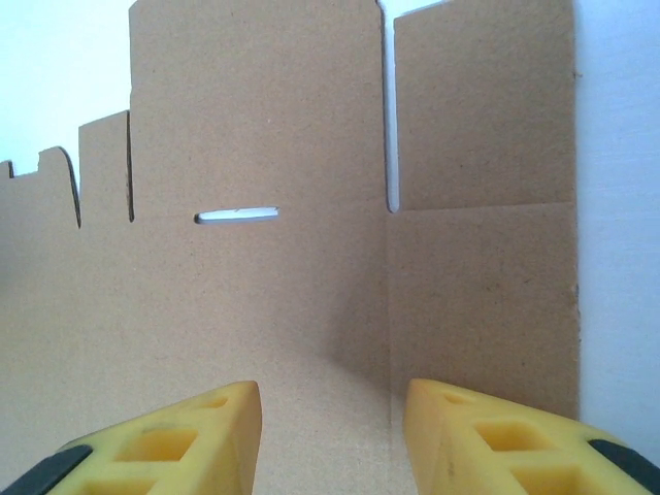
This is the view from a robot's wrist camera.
Prompt: Which of these is closer to the viewer: the spot at (162, 212) or the spot at (599, 227)?
Response: the spot at (599, 227)

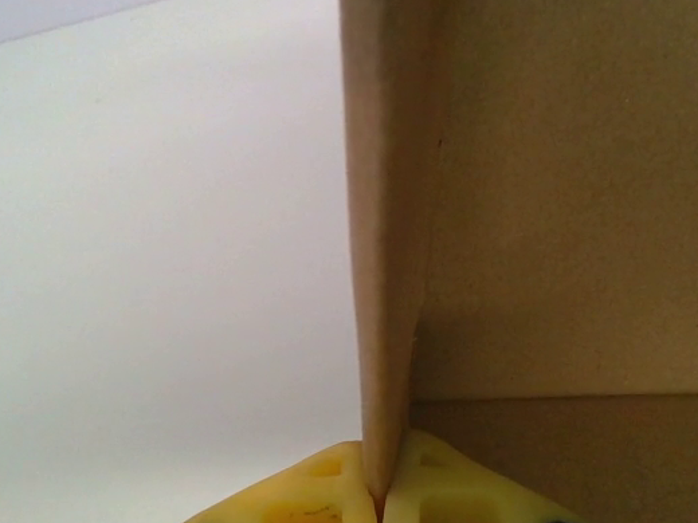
Prompt: Which of these is closer to the viewer: the spot at (169, 98) or the spot at (164, 270)?
Response: the spot at (164, 270)

